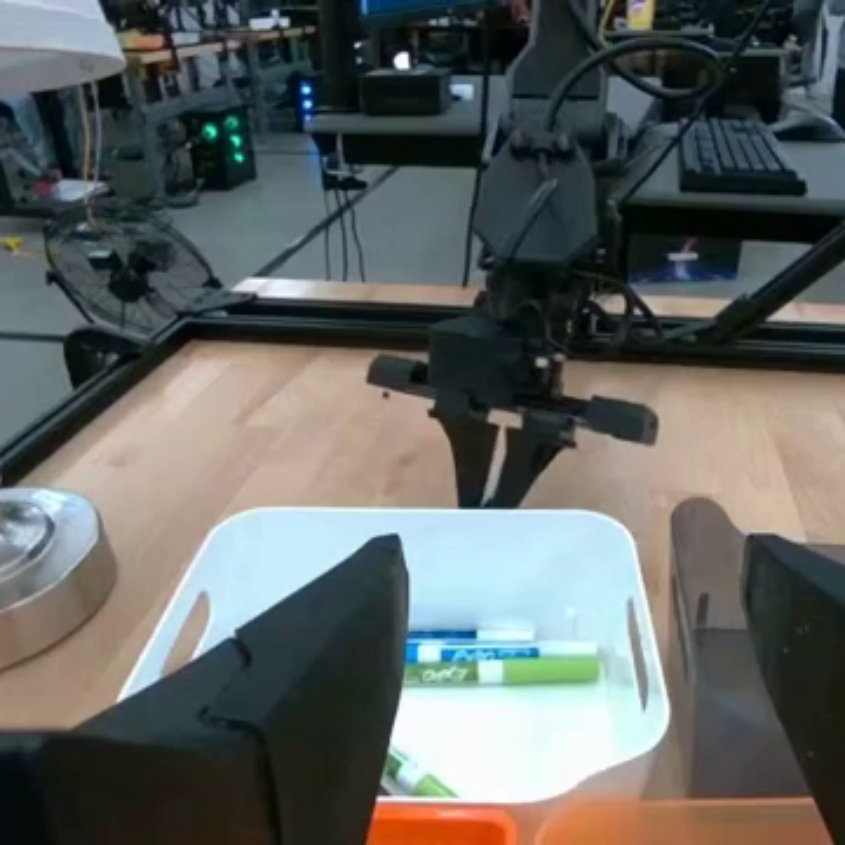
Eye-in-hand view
Query: how much do we translate the arm in the plane at right angles to the fingers to target the white tray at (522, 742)
A rough figure will do. Reply in plain English.
Result: Shift 0 centimetres to the left and 19 centimetres down.
Query: fingertips to the white tray, forward component along the tool axis only? A rough figure will do. Reply in plain English.
Result: 18 centimetres in the pointing direction.
